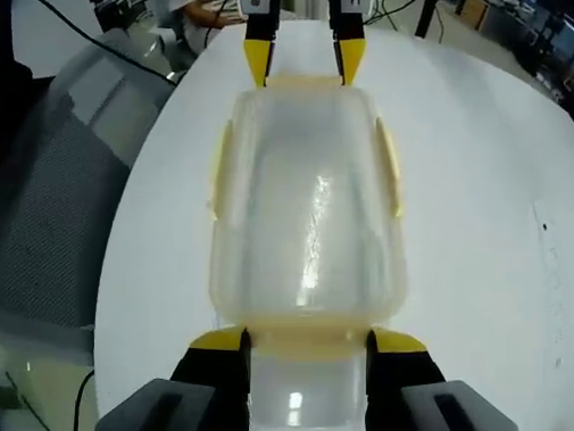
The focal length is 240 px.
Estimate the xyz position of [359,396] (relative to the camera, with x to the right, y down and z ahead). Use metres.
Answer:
(0.059, 0.153, 0.155)

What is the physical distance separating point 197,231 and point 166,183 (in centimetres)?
7.9

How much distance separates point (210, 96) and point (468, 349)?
0.452 meters

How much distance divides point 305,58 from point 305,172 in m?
0.261

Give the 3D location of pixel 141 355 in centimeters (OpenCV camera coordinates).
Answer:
(-14.9, 13.7, 17.9)

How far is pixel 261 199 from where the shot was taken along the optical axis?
208 millimetres

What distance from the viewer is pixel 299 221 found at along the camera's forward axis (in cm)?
19.7

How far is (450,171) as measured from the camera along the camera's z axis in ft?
0.781

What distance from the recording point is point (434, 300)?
7.19 inches

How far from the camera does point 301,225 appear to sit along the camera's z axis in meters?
0.195

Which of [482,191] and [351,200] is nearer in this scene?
[351,200]

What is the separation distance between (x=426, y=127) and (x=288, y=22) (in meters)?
0.420

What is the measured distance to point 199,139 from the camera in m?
0.279

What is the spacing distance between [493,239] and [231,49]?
526 millimetres

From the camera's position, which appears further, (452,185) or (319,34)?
(319,34)

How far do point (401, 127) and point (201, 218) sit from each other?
259 millimetres

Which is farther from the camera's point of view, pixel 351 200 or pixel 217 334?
pixel 351 200

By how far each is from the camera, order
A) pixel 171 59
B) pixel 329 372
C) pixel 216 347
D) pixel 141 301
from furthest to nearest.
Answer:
pixel 171 59 → pixel 141 301 → pixel 329 372 → pixel 216 347

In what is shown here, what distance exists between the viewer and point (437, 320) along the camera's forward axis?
0.574 feet

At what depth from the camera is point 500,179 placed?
0.230 meters

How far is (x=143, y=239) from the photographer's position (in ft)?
0.752

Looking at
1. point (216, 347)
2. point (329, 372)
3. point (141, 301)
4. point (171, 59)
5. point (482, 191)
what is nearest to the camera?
point (216, 347)

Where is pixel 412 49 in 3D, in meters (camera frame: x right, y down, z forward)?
(0.255, -0.357, 0.370)
